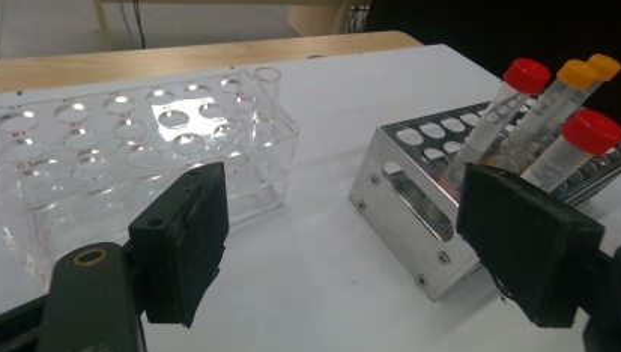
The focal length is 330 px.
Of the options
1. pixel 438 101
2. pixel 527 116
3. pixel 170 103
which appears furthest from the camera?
pixel 438 101

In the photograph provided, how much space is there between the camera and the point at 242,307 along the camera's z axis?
0.194m

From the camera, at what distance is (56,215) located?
15.7cm

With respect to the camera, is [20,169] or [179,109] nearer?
[20,169]

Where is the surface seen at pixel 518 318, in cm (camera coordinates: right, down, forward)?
(14.4, 9.9, 22.5)

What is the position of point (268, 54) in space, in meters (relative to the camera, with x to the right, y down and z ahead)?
(-0.060, -0.174, 0.469)

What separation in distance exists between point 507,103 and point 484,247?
5.65 inches

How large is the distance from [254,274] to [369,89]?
0.286 m

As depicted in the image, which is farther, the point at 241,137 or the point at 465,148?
the point at 465,148

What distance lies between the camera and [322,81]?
1.320 ft

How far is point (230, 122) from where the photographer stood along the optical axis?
0.202 meters

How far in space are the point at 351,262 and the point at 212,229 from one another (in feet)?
0.535

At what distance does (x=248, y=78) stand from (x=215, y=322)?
0.164 m

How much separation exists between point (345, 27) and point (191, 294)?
1953 millimetres

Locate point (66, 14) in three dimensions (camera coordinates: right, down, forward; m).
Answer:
(-1.370, -0.911, 1.823)

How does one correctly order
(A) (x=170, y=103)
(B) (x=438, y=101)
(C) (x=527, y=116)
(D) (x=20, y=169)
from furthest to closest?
(B) (x=438, y=101) > (C) (x=527, y=116) > (A) (x=170, y=103) > (D) (x=20, y=169)

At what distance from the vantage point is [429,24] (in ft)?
4.002

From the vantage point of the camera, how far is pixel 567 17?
855 mm

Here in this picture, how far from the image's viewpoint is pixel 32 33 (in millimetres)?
1617

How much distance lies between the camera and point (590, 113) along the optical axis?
0.152m

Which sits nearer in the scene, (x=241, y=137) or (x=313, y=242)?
(x=241, y=137)

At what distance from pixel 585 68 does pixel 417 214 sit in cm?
15.3

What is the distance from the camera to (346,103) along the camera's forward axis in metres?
0.379
